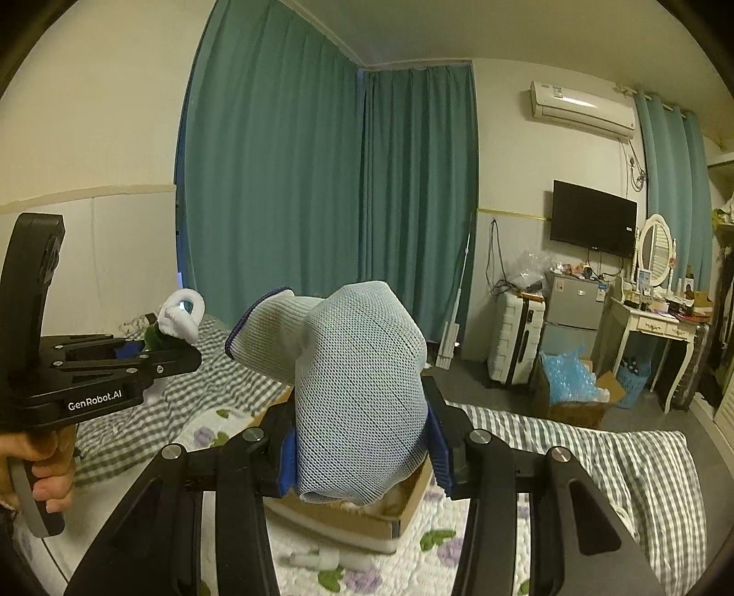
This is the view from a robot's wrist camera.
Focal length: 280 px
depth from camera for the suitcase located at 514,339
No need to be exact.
About 157 cm
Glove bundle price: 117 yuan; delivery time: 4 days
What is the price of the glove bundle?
117 yuan
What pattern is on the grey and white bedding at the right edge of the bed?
checked (gingham)
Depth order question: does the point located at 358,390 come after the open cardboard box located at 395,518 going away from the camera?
No
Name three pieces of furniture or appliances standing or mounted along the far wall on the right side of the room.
air conditioner, television, dressing table
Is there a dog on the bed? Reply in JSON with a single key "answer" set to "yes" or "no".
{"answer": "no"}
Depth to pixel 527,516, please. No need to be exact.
About 26 cm
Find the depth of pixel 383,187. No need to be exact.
About 215 cm
